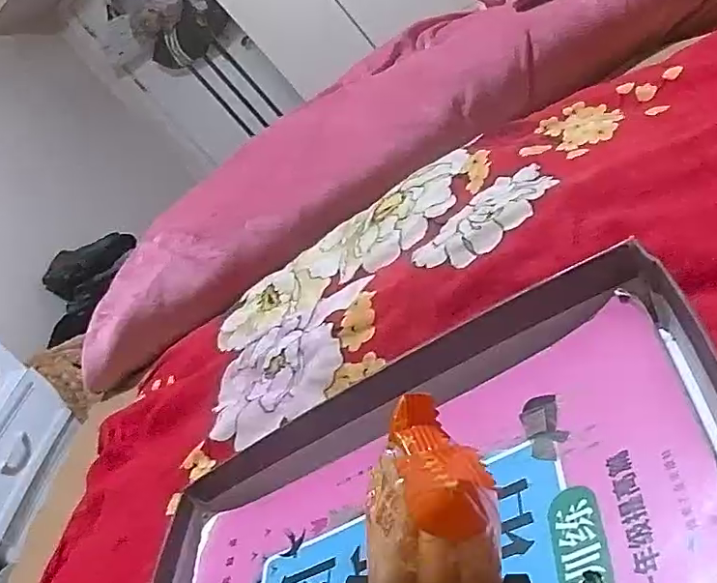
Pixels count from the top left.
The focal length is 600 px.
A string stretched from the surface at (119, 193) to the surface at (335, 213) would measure 255.1 cm.
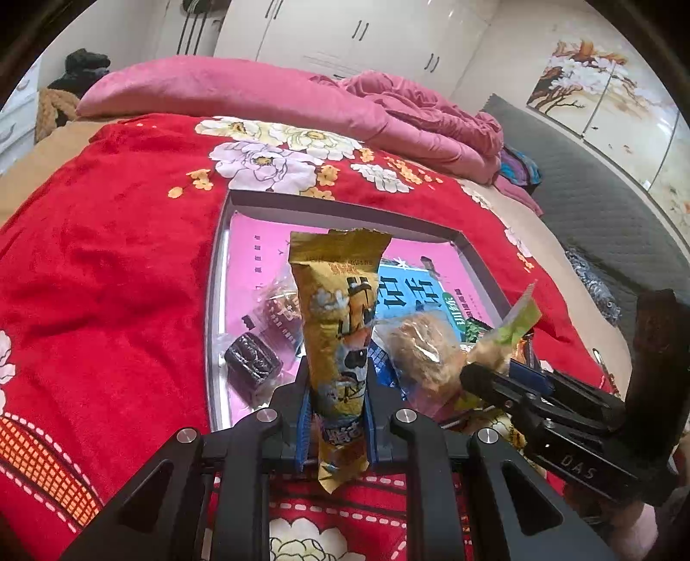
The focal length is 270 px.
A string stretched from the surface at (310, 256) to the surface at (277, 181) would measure 27.4 cm.
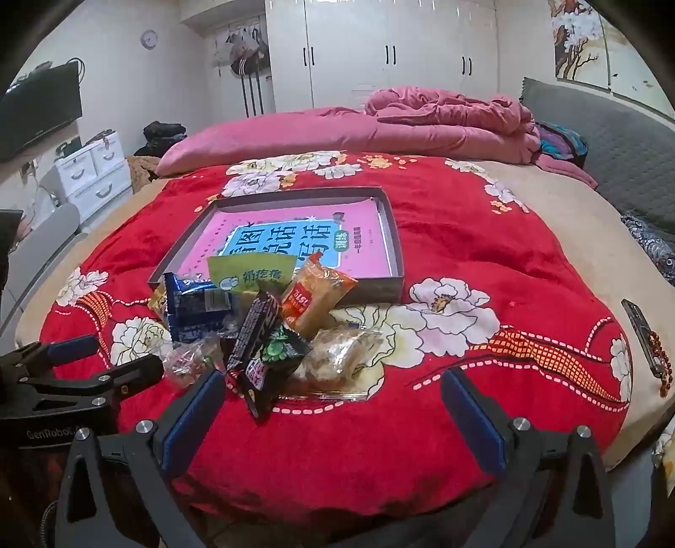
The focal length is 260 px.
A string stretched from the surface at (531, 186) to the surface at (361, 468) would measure 82.6 cm.
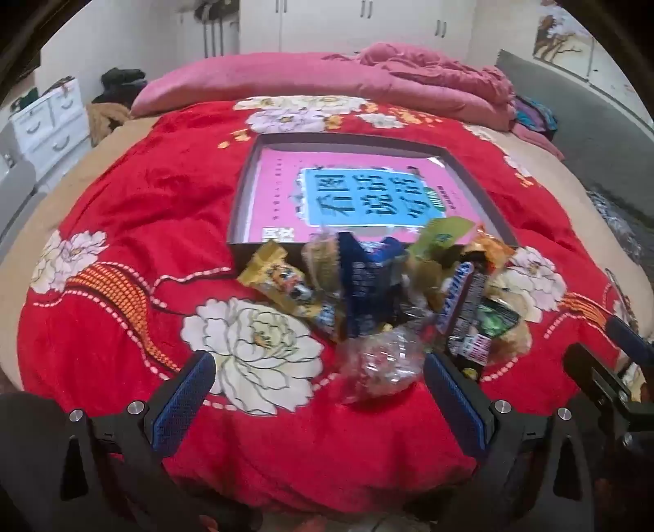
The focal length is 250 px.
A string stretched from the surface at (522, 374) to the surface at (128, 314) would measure 35.3 cm.
